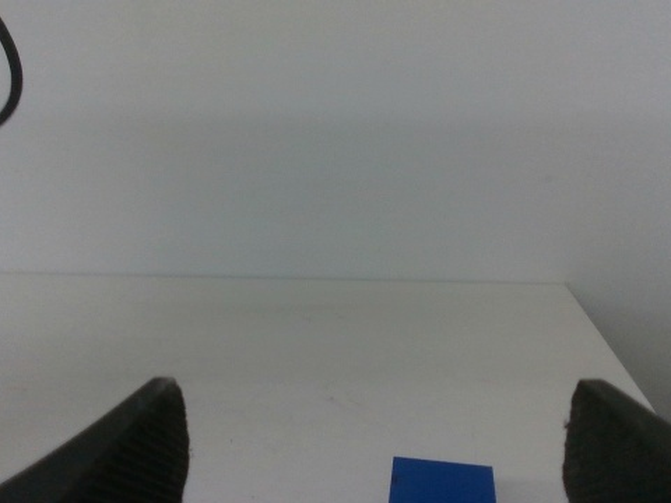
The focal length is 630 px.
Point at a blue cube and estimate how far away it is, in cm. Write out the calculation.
Location: (443, 479)
Endpoints: (392, 479), (494, 479)
Size in the image = 494 − 392 = 102 px
Physical size ≈ 5.2 cm
Depth = focal length × physical size ÷ size in the image = 630 × 5.2 ÷ 102 = 32.1 cm
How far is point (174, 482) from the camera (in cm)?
11.0
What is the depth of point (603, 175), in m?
0.618
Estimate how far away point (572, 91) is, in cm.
59.2
